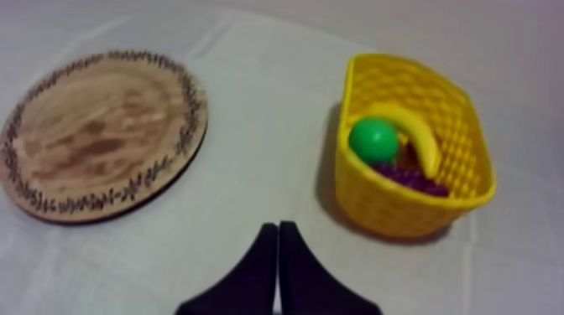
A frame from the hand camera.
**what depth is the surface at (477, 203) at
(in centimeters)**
25.2 cm.

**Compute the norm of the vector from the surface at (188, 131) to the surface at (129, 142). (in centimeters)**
7.3 cm.

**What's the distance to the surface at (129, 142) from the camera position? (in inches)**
13.8 in.

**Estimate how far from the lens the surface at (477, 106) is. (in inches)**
21.2 in.

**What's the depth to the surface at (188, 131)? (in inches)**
14.4 in.

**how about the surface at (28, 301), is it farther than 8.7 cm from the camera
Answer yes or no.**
Yes.

